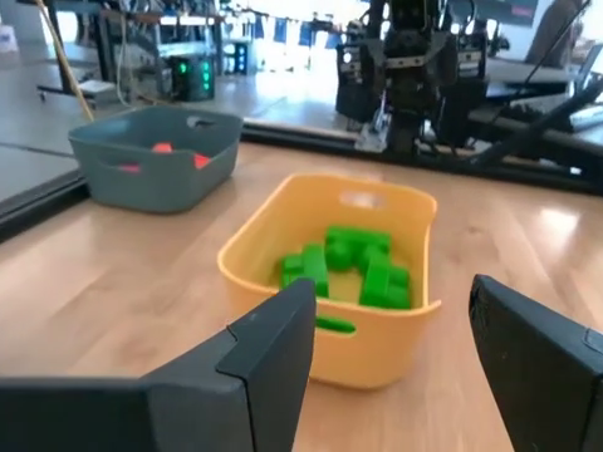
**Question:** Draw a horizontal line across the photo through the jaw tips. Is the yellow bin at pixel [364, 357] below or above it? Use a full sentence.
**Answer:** The yellow bin at pixel [364, 357] appears below the jaw tips in the photo.

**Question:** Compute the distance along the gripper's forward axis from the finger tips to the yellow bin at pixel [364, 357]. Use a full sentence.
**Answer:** Projected onto the approach axis, the distance from the fingertips to the yellow bin at pixel [364, 357] comes to 4.5 in.

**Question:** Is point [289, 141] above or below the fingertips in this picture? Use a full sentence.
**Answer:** Point [289, 141] appears above the fingertips in the picture.

